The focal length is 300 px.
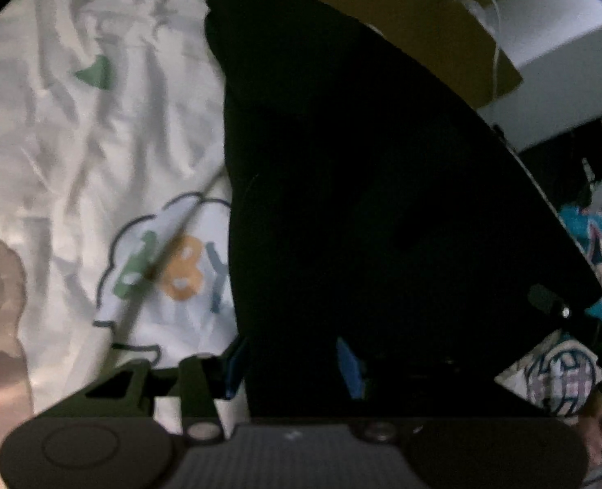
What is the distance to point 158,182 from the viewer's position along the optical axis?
0.205 metres

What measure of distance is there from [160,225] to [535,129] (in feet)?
2.601

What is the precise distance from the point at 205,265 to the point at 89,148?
13.0 centimetres

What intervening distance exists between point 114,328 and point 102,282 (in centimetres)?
3.1

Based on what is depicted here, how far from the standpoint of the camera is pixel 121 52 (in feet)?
0.686

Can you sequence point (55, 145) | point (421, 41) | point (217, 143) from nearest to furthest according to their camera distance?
point (55, 145)
point (217, 143)
point (421, 41)

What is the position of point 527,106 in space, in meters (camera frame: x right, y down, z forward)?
(0.512, -0.326, 0.488)

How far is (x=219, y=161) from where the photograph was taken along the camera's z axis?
23.4 centimetres

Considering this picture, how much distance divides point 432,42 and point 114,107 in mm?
561

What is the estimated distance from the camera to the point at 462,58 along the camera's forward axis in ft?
1.504

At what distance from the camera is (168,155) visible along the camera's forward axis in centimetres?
21.5

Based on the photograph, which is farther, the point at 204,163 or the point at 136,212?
the point at 204,163

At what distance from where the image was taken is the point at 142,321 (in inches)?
6.82

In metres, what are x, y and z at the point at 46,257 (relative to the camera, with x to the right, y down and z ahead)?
(-0.168, 0.005, 0.147)

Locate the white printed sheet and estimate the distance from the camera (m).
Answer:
(92, 146), 0.179 m

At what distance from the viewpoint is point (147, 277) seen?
184 millimetres

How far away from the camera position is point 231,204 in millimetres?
230

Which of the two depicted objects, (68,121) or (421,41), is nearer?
(68,121)
